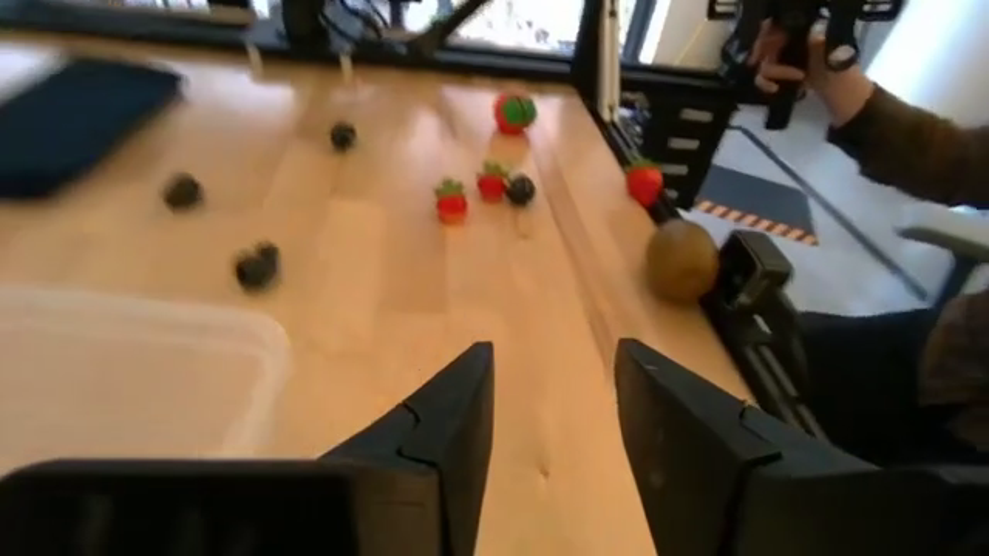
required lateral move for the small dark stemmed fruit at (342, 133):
left
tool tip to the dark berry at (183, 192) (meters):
0.381
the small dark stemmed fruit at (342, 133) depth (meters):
0.483
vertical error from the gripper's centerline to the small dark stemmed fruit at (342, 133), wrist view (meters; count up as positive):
+0.027
